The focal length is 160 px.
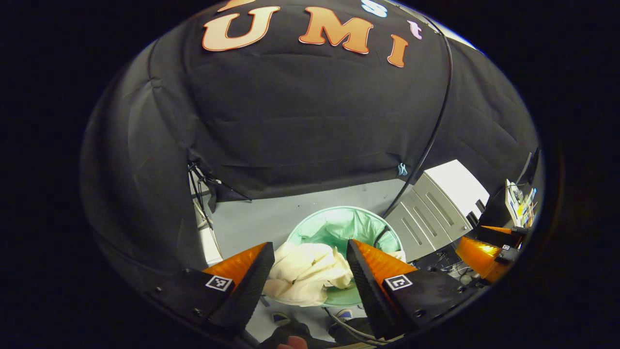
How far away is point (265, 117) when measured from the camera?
2.164ft

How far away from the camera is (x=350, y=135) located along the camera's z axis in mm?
838

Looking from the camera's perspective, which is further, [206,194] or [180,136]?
[206,194]

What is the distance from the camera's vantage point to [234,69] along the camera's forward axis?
1.429ft

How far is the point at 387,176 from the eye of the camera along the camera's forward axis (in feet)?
4.14

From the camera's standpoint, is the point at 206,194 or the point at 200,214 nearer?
the point at 200,214

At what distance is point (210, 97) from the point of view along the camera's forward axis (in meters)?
0.50

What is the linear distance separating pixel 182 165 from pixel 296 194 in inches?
32.46

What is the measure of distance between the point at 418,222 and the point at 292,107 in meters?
0.91

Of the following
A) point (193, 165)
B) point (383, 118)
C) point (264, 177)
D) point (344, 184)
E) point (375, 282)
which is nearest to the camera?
point (375, 282)

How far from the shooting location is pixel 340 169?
1.05m

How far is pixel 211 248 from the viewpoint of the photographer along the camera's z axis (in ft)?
2.34

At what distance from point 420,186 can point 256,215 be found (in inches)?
40.75

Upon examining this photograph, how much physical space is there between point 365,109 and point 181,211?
3.556 feet

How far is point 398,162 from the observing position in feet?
3.70

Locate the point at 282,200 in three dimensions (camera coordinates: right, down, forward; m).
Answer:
(-0.203, 0.205, 1.133)

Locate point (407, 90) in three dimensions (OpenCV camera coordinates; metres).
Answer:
(0.557, -0.555, 0.620)

